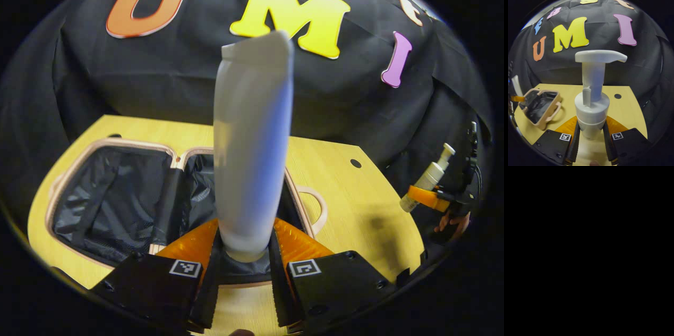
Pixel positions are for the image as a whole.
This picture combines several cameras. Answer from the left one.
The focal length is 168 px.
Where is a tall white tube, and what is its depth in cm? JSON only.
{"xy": [252, 145], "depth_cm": 6.6}
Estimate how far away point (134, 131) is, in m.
0.419
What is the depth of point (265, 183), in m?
0.072
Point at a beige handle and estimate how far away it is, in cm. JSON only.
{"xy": [313, 208], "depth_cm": 34.8}
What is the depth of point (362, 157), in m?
0.591
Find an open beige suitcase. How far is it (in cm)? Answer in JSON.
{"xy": [122, 200], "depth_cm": 20.5}
